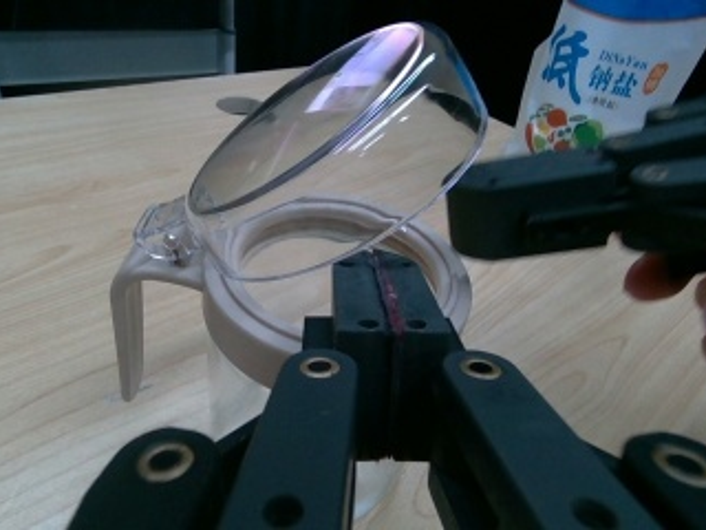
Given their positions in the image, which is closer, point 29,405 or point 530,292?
point 29,405

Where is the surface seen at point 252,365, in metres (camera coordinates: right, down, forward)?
(-0.022, 0.022, 0.105)

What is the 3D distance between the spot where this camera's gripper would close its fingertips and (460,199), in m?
0.037

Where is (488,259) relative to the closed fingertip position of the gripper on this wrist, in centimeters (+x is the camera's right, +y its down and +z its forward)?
(3.3, -0.9, 1.6)

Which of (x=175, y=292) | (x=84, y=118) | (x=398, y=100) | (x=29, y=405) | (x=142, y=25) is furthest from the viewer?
(x=142, y=25)

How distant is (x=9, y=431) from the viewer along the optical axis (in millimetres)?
176

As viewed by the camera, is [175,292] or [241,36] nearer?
[175,292]

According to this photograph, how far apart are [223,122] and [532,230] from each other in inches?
14.36

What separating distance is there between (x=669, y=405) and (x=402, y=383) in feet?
0.758

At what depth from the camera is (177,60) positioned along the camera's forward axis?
1555 mm

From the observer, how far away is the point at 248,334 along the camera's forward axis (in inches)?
4.01

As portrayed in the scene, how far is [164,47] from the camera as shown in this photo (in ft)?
4.956

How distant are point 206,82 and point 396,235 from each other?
16.48 inches

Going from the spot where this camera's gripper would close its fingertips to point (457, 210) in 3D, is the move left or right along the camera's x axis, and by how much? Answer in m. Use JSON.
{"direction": "right", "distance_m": 0.025}

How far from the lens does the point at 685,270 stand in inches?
5.95

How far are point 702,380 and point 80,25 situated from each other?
1652mm

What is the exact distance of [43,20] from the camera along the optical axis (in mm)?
1289

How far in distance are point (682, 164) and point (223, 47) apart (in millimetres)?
1716

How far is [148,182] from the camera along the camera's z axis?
0.328 metres

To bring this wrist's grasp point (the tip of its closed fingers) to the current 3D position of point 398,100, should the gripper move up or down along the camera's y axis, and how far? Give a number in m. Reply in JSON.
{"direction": "up", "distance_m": 0.044}

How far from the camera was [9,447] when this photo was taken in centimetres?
17.1

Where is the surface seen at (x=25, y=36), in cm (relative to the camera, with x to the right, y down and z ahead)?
(-91.5, -63.8, 127.5)

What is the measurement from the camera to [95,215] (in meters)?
0.290

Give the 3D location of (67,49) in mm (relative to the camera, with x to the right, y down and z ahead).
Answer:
(-842, -634, 1353)

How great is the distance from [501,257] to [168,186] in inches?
10.53

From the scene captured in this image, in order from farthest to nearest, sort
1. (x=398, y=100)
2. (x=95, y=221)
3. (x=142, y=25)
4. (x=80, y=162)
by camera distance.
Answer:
1. (x=142, y=25)
2. (x=80, y=162)
3. (x=95, y=221)
4. (x=398, y=100)

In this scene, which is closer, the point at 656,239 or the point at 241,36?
the point at 656,239
